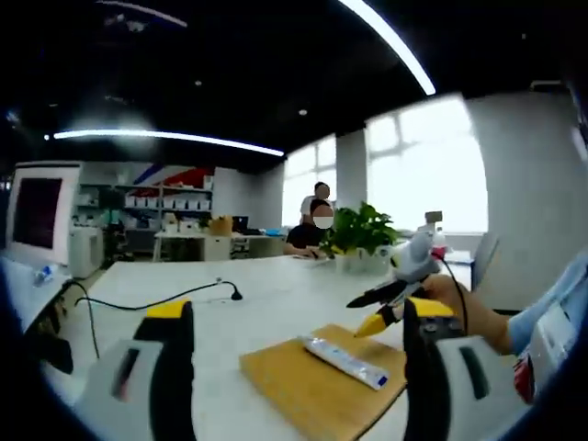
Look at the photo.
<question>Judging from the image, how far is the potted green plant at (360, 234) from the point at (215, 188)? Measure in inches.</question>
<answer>Close to 187.8 inches.</answer>
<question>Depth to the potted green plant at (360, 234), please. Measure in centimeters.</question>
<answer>That's 93.9 centimeters.</answer>
